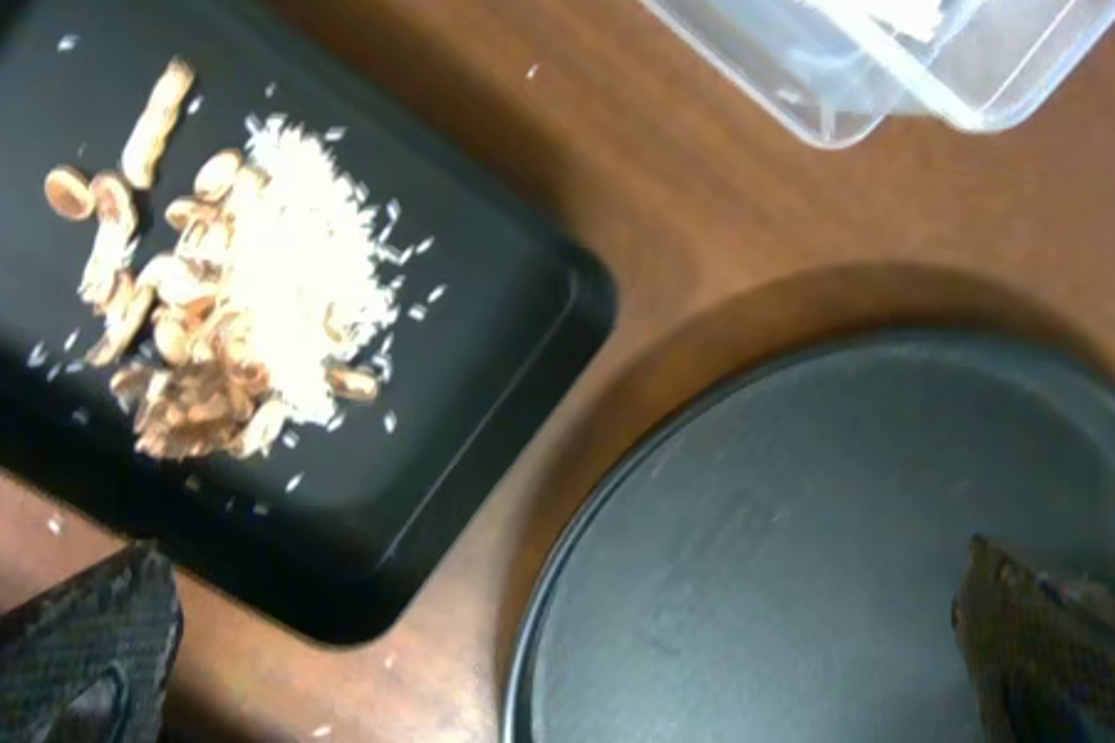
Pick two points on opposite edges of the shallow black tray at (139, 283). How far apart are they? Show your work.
True size ≈ 18.8 cm
Endpoints: (13, 469), (304, 41)
Apparent size = √((304 - 13)² + (469 - 41)²) = 518 px
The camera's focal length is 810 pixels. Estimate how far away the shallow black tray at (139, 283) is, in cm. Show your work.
Depth = focal length · true size / apparent size = 810 · 18.8 / 518 = 29.4 cm
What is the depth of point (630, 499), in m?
0.360
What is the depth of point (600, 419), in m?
0.355
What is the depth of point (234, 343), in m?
0.317
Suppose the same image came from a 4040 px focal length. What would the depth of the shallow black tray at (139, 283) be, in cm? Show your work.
Depth = focal length · true size / apparent size = 4040 · 18.8 / 518 = 146.6 cm
